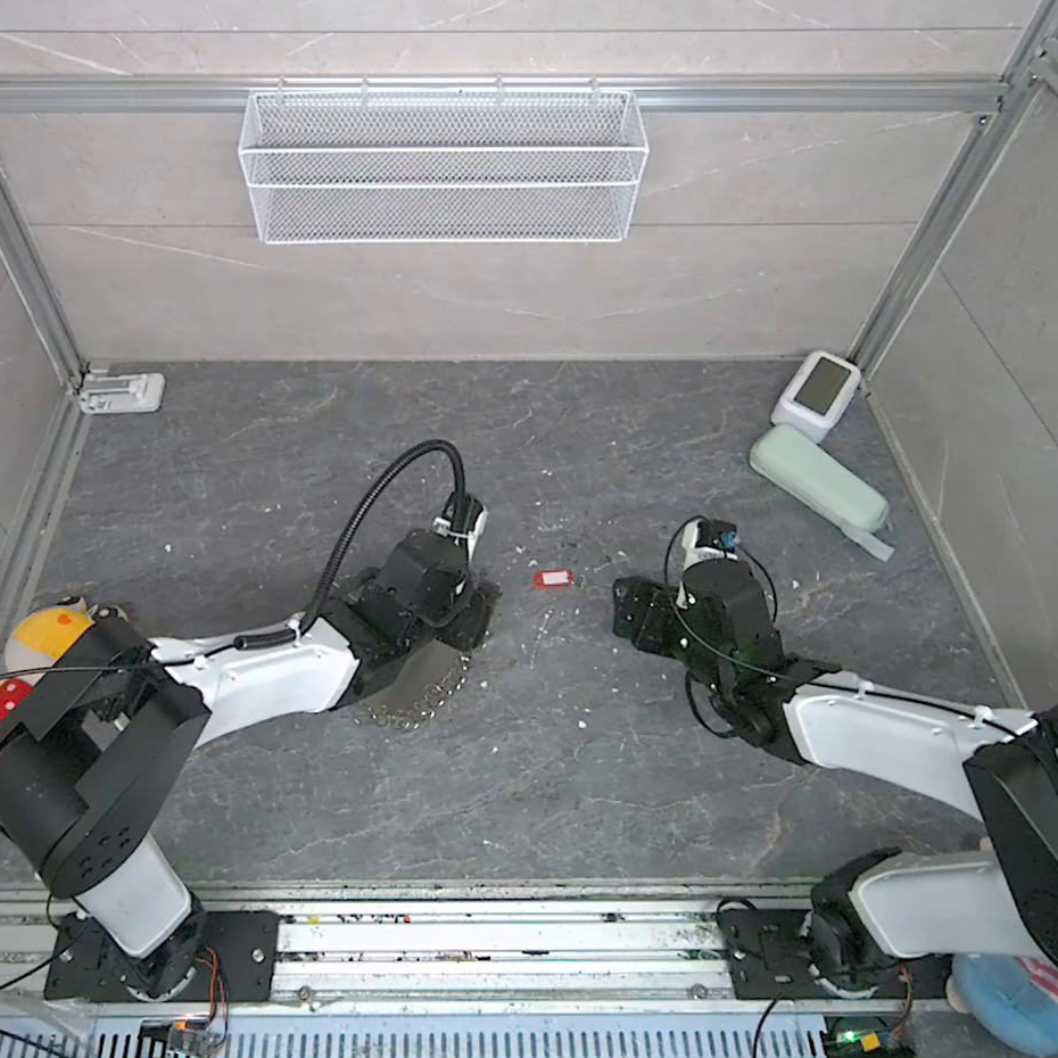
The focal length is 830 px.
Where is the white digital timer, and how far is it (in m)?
(816, 396), 1.142 m
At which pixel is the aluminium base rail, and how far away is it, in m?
(618, 988), 0.741 m
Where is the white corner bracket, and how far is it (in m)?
(105, 391), 1.177 m
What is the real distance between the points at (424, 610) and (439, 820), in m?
0.260
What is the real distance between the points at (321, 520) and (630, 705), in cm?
43.4
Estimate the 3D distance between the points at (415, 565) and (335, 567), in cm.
6.8
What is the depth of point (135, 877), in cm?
54.4
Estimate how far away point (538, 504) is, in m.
1.078
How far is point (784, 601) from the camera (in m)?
0.991
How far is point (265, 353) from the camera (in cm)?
127.0
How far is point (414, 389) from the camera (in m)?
1.209
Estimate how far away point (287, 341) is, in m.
1.247
